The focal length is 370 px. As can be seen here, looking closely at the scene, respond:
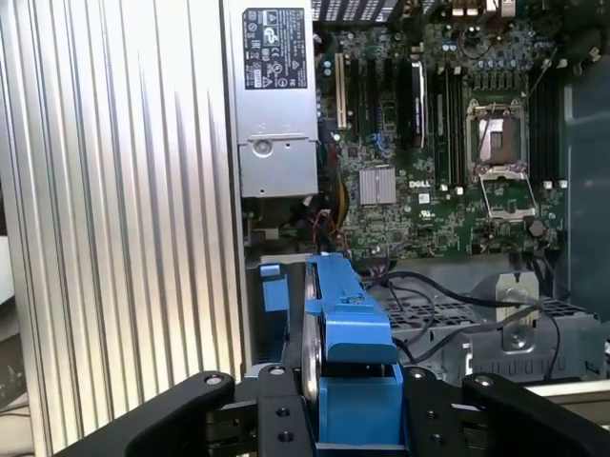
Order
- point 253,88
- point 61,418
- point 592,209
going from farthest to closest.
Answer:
1. point 61,418
2. point 592,209
3. point 253,88

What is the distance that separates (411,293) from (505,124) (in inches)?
9.58

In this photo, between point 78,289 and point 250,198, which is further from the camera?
point 78,289

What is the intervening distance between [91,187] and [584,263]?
0.613 meters

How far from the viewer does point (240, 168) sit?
0.304 metres

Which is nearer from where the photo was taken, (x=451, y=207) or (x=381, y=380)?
(x=381, y=380)

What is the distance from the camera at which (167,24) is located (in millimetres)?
449

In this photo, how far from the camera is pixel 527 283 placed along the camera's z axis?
15.54 inches

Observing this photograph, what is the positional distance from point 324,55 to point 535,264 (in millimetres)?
383

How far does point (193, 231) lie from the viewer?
46.8cm

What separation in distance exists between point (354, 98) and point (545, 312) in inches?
12.76

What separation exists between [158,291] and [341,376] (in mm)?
421

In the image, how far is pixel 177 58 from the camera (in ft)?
1.484

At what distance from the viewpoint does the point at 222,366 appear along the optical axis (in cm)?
48.1

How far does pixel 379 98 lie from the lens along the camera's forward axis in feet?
1.477

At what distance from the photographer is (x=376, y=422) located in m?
0.093

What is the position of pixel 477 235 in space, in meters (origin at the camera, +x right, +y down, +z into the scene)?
(0.218, 0.006, 0.473)

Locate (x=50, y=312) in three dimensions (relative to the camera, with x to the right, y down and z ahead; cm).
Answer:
(-32.1, 10.3, 46.3)

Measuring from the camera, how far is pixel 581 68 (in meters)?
0.442

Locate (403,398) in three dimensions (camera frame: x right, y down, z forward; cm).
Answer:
(2.4, 4.2, 9.4)

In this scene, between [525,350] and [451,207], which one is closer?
[525,350]

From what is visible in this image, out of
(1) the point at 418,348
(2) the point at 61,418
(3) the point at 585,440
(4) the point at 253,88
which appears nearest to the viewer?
(3) the point at 585,440

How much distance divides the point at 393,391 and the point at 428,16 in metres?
0.468
